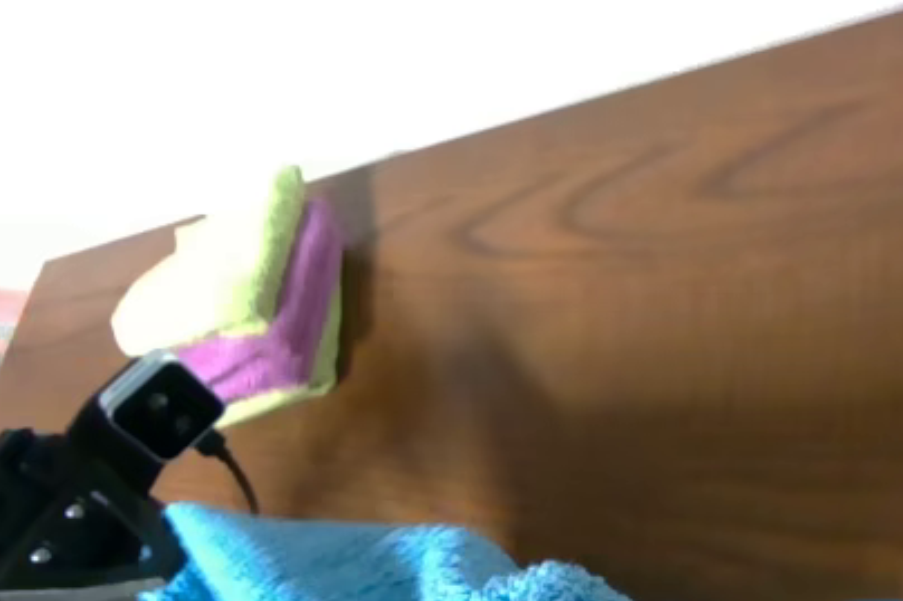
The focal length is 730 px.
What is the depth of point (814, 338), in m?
0.395
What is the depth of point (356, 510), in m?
0.514
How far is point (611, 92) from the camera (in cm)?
53.9
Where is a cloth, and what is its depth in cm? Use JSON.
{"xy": [202, 298], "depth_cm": 53.7}
